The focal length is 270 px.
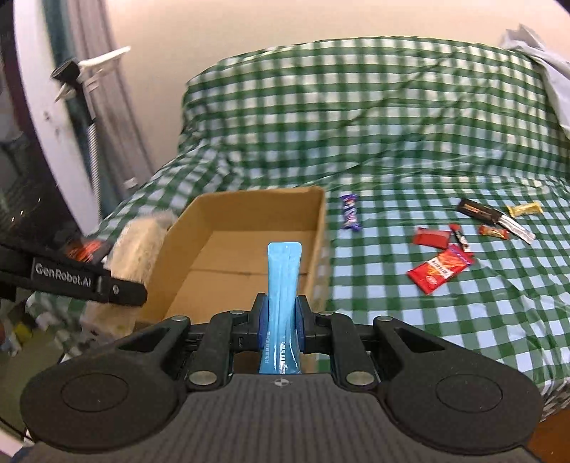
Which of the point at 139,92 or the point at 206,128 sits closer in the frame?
the point at 206,128

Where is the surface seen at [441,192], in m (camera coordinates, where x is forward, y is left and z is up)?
(0.621, -0.430, 0.124)

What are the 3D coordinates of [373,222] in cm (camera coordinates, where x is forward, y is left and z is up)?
(58.6, -21.0, 3.5)

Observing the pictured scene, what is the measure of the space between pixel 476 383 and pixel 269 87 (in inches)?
31.44

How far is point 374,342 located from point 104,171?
1042 mm

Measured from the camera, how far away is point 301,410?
0.154 ft

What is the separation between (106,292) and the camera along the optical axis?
0.127m

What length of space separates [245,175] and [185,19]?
2.210 ft

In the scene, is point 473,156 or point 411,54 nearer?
point 411,54

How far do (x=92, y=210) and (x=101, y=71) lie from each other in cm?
65.8

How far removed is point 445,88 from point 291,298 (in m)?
0.767

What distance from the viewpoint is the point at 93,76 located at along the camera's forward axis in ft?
1.911

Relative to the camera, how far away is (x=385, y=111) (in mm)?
633

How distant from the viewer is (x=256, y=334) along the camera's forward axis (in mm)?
92

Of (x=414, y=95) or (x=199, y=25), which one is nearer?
(x=414, y=95)

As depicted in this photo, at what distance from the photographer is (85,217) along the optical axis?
976mm

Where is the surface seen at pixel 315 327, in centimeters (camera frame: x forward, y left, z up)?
(9.7, -1.3, -3.4)

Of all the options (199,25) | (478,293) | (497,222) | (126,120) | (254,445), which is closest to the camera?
(254,445)

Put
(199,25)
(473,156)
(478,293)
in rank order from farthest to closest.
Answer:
1. (199,25)
2. (473,156)
3. (478,293)

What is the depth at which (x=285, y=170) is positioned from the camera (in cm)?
77.3

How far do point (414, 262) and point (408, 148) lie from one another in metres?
0.364

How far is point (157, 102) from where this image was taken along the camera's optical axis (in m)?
0.924

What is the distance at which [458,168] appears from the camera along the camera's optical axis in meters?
0.628
